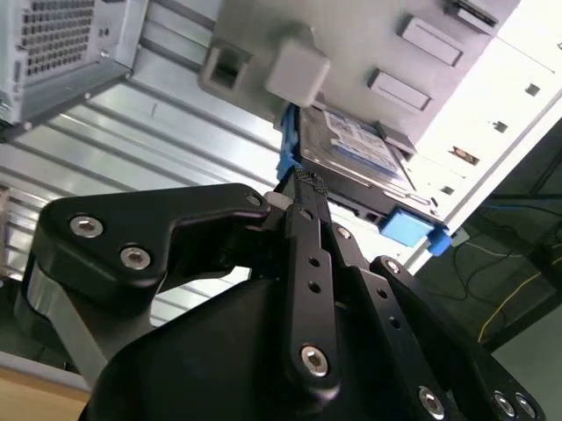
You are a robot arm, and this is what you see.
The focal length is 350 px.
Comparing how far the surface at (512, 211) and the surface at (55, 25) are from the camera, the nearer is the surface at (55, 25).
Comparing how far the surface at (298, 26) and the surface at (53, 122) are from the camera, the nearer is the surface at (298, 26).
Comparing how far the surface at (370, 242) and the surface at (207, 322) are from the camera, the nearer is the surface at (207, 322).
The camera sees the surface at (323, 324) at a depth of 2.9 inches.
